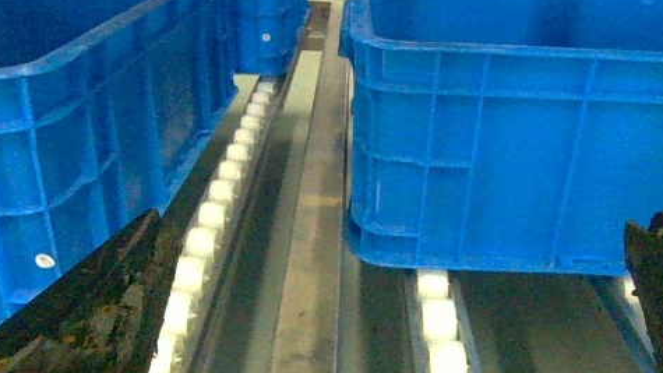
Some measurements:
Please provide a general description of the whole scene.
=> Blue crates rest on a rack fitted with rows of white rollers, with a metal rail running between the left and right lanes. Dark shapes, which may be parts of a gripper, intrude at the lower left and right edges of the view.
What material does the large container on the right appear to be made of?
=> It appears to be made of moulded plastic.
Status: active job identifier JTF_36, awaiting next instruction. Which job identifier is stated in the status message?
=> The stated job identifier is JTF_36.
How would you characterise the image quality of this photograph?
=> Grainy and somewhat soft.
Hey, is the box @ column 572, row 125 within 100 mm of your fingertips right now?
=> No.
